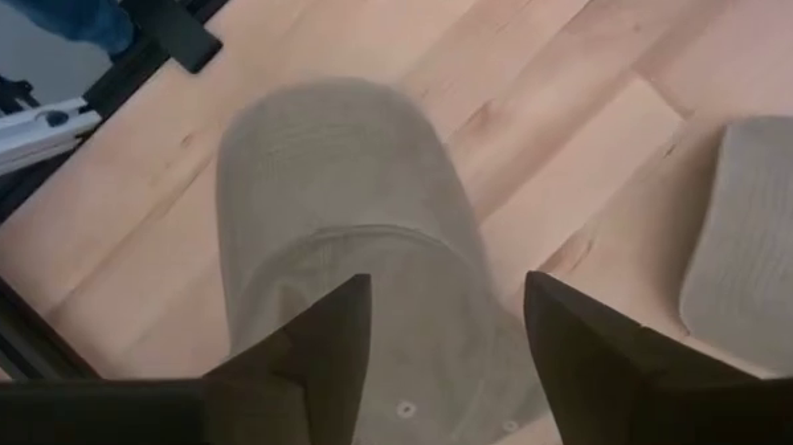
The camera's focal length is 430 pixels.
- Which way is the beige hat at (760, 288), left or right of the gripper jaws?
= right
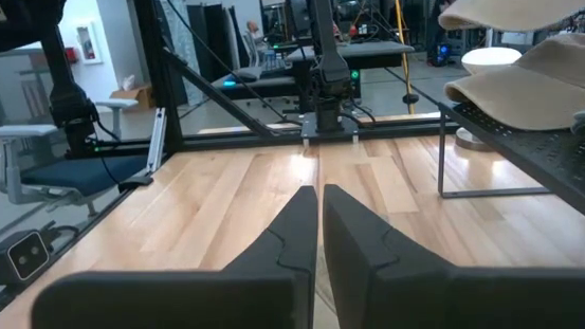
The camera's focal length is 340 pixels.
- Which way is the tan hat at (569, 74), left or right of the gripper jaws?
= right
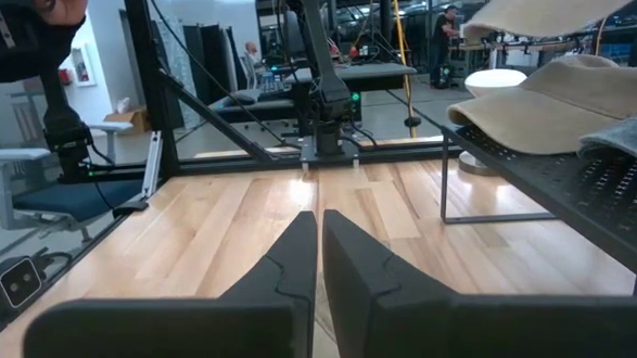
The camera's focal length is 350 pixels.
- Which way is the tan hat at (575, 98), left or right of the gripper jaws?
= right
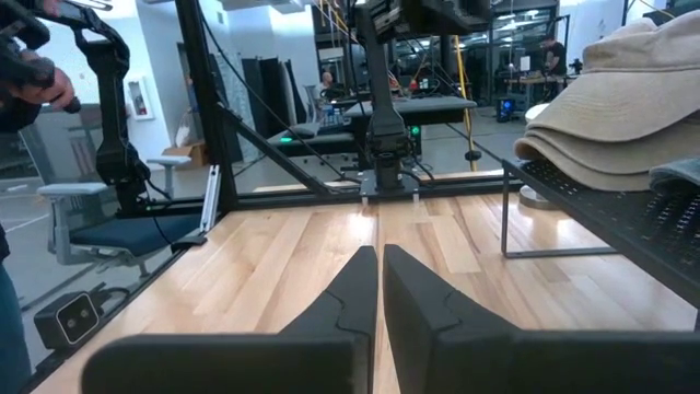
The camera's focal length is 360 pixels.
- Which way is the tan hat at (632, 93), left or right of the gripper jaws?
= right
